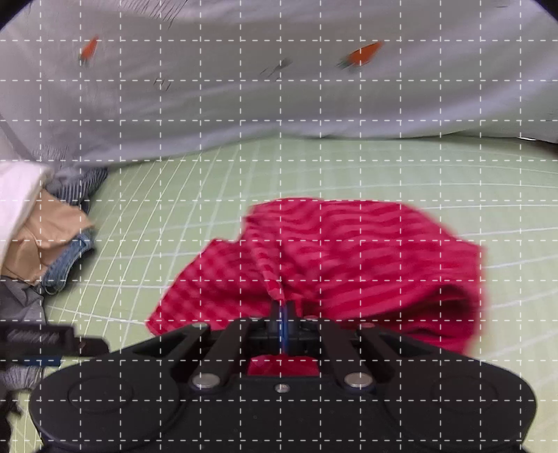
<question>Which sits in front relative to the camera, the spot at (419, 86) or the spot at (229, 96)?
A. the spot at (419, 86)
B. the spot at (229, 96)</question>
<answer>A.</answer>
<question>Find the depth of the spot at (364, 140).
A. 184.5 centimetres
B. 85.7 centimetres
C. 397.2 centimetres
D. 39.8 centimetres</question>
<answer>D.</answer>
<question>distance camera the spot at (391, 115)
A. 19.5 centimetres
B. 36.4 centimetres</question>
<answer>B.</answer>
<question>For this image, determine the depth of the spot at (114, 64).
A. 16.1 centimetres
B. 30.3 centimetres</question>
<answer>B.</answer>
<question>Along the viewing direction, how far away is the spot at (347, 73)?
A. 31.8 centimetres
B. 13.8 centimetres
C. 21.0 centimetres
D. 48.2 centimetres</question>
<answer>A.</answer>
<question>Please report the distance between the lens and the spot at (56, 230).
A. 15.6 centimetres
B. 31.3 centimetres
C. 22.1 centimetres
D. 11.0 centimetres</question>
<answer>B.</answer>
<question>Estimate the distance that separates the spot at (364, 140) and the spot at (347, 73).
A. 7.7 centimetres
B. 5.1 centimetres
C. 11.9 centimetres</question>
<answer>C.</answer>
